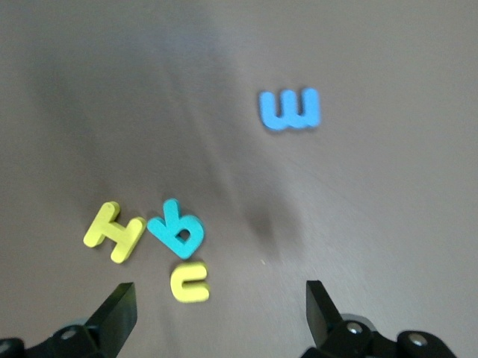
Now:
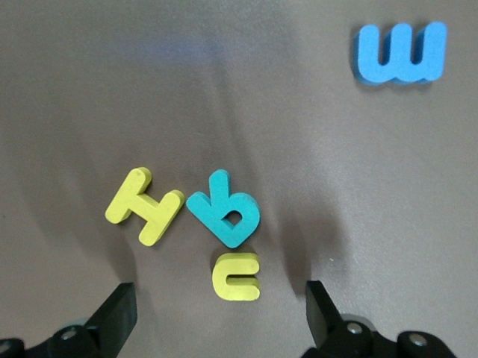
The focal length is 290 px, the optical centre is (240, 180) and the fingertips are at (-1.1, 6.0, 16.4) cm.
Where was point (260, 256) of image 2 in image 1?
[207, 264]
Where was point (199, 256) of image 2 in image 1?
[159, 268]
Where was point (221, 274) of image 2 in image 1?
[177, 281]
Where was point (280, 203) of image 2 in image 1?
[218, 221]
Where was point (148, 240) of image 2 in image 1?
[118, 258]
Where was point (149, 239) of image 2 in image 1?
[119, 257]
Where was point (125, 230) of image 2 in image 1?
[100, 252]
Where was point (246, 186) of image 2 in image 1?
[191, 209]
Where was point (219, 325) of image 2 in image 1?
[180, 324]
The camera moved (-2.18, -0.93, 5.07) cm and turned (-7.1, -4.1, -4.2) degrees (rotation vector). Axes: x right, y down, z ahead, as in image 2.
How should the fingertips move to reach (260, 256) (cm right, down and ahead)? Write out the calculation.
In image 1: (207, 264)
Lens distortion: small
Without the rotation = (207, 264) rotated by (7.1, 4.1, 4.2) degrees = (224, 224)
Shift in x = 224 - 260 = -36 px
Pixels from centre = 224 - 240 = -16 px
Depth = (focal length · move right - pixels from centre · move ahead) / shift = (290 · (-2.18) - (-16) · 5.07) / (-36) = (-632.2 - (-81.12)) / (-36) = -551.08 / (-36) = 15.3 cm
Right of the camera = (x - centre x) · depth / focal length = (260 - 240) · 15.3 / 290 = 1.1 cm
Down from the camera = (y - centre y) · depth / focal length = (256 - 180) · 15.3 / 290 = 4.0 cm
Offset = (right, down, depth) - fingertips = (1.1, 4.0, 15.3) - (-1.1, 6.0, 16.4) = (2.2, -2.0, -1.1) cm
Between the fingers? no
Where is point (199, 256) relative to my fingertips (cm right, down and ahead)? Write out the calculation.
In image 1: (159, 268)
Lens distortion: small
Without the rotation = (159, 268) rotated by (7.1, 4.1, 4.2) degrees = (178, 224)
Shift in y = 224 - 256 = -32 px
Pixels from centre = 224 - 180 = 44 px
Depth = (focal length · move down - pixels from centre · move ahead) / shift = (290 · (-0.93) - 44 · 5.07) / (-32) = (-269.7 - 223.08) / (-32) = -492.78 / (-32) = 15.4 cm
Right of the camera = (x - centre x) · depth / focal length = (199 - 240) · 15.4 / 290 = -2.2 cm
Down from the camera = (y - centre y) · depth / focal length = (256 - 180) · 15.4 / 290 = 4.0 cm
Offset = (right, down, depth) - fingertips = (-2.2, 4.0, 15.4) - (-1.1, 6.0, 16.4) = (-1.1, -2.0, -1.0) cm
Between the fingers? no
